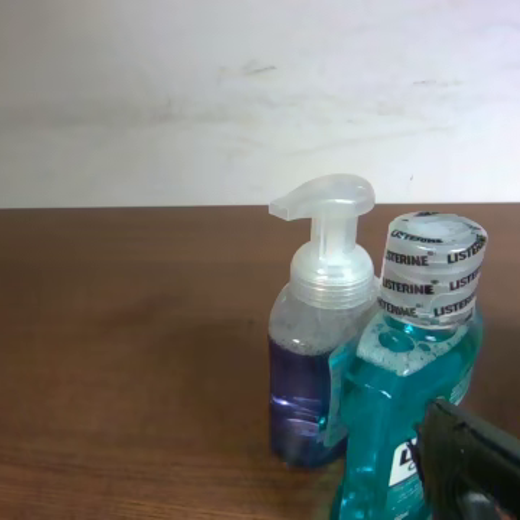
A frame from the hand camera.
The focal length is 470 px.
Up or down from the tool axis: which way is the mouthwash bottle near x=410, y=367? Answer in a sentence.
To aim directly at the mouthwash bottle near x=410, y=367, the end effector must shift, in its own frame, down.
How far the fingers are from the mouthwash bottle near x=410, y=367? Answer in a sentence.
The straight-line distance between the gripper tips and the mouthwash bottle near x=410, y=367 is 10.1 centimetres.
